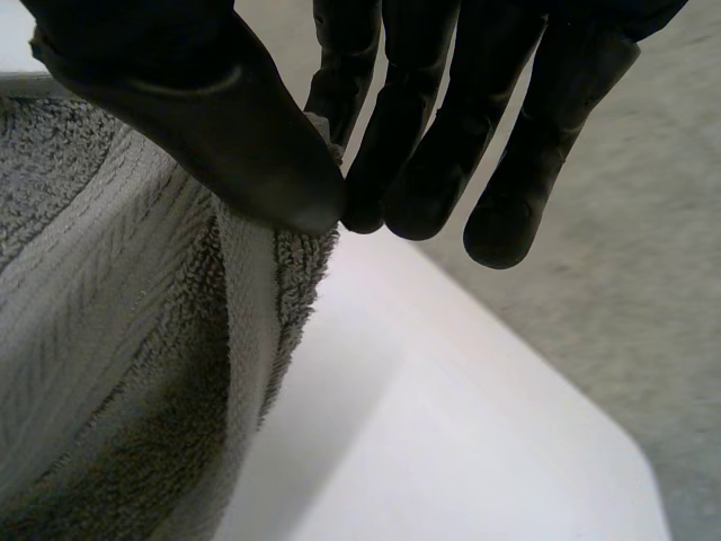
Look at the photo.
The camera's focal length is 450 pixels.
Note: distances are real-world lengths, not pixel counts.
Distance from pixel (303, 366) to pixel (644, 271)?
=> Roughly 422 mm.
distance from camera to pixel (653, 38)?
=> Roughly 460 mm.
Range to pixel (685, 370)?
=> Roughly 538 mm.
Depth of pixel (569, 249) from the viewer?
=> Roughly 553 mm.
